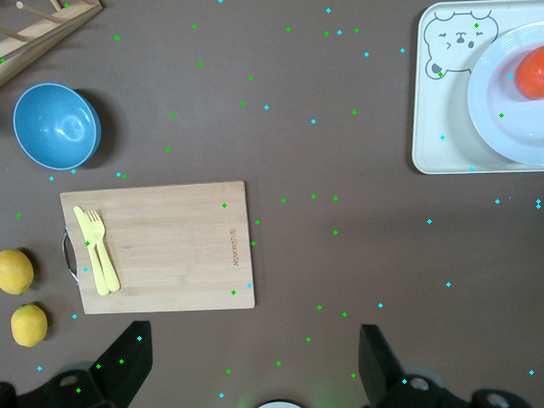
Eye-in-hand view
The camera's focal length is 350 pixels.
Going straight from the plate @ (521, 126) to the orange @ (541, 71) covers 9.2 cm.
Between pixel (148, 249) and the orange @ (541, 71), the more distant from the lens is pixel (148, 249).
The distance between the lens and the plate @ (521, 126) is 58.0 cm.
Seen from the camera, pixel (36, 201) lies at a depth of 65.2 cm.
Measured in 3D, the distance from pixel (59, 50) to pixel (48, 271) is 40.4 cm.
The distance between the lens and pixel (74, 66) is 60.0 cm.
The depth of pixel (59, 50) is 59.7 cm.
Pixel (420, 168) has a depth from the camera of 59.6 cm.
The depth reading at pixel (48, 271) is 68.1 cm.
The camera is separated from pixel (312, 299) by 66.4 cm.
